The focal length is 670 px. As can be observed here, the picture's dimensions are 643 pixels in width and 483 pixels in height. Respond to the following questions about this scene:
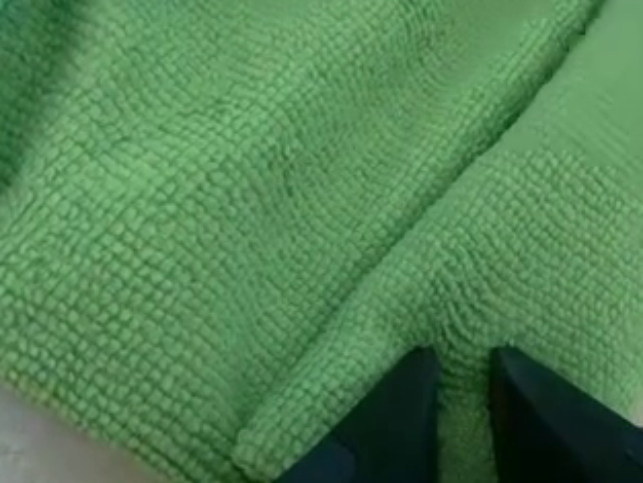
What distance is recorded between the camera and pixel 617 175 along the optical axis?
117 millimetres

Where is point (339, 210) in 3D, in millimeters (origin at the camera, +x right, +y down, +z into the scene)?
(3, -5, 113)

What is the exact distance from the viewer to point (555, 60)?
132 mm

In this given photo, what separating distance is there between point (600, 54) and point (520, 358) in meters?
0.069

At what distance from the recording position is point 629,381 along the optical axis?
107 millimetres

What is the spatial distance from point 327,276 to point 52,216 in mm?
41

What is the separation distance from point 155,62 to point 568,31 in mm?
82

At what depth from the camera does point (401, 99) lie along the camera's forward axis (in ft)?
0.407

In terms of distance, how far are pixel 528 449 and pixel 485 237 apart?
0.038 m

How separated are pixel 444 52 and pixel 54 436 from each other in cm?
9.5

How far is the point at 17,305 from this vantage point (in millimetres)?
92

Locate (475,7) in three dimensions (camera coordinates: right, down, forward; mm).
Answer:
(32, -48, 136)

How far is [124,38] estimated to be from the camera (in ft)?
0.364

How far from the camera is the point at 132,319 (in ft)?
0.312

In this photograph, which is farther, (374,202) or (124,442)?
(374,202)

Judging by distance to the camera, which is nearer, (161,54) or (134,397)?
(134,397)

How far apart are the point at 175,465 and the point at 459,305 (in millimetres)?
48

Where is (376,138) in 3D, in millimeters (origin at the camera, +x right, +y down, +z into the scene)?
(10, -18, 120)

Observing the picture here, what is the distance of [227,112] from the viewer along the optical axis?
111 mm

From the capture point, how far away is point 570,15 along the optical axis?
0.135 m

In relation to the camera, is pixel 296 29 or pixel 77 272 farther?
pixel 296 29
